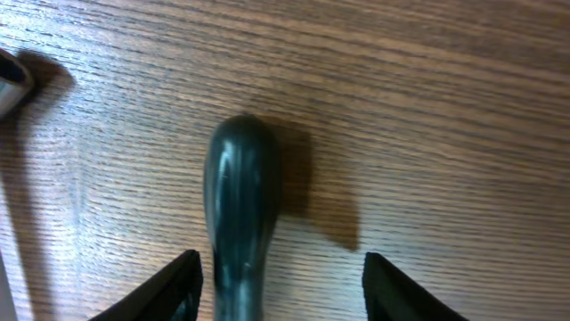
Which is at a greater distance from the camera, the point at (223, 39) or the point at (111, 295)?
the point at (111, 295)
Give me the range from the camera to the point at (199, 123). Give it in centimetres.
9.4 cm
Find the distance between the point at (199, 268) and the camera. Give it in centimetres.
9.3 cm
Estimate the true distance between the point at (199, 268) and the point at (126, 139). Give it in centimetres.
4.9 cm
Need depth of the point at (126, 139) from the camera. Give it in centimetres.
9.5 cm
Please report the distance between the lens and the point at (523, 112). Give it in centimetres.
9.4 cm
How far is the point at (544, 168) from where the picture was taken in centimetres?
9.9 cm
